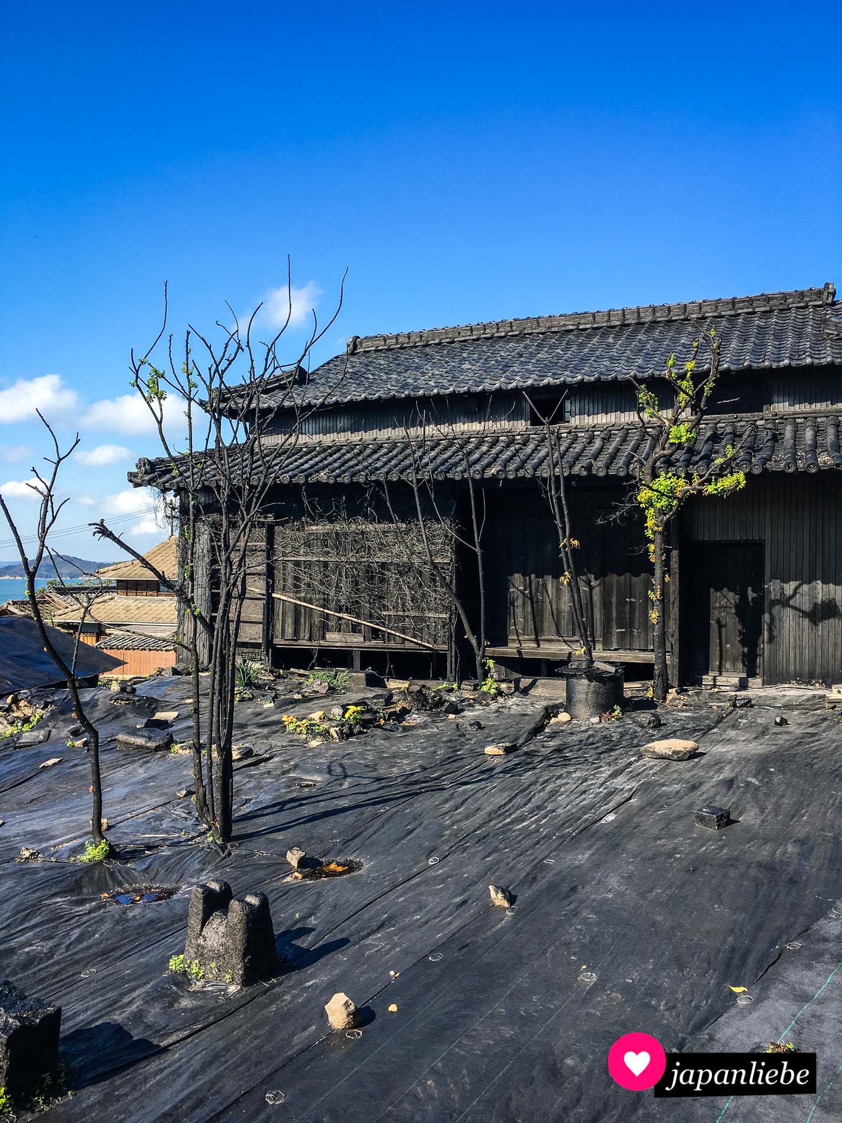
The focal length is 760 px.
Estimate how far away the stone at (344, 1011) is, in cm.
341.6
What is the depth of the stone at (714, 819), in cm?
530.1
